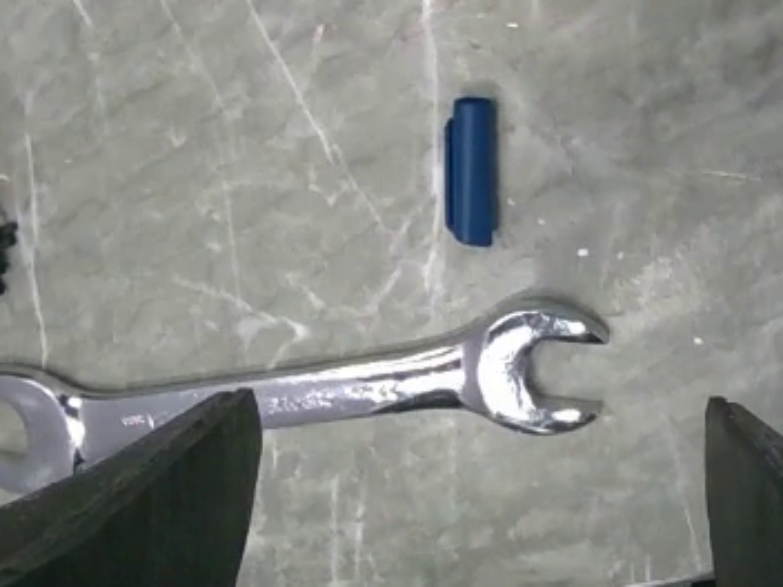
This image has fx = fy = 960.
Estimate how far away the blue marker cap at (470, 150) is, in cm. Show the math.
Real size ≈ 4.2 cm
Opposite edges: (470, 98), (470, 245)
Apparent size = 245 - 98 = 147 px
Distance = focal length * real size / apparent size = 960 * 4.2 / 147 = 27.4 cm
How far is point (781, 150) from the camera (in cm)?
26.9
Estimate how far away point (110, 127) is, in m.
0.290
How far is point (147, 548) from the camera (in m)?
0.104
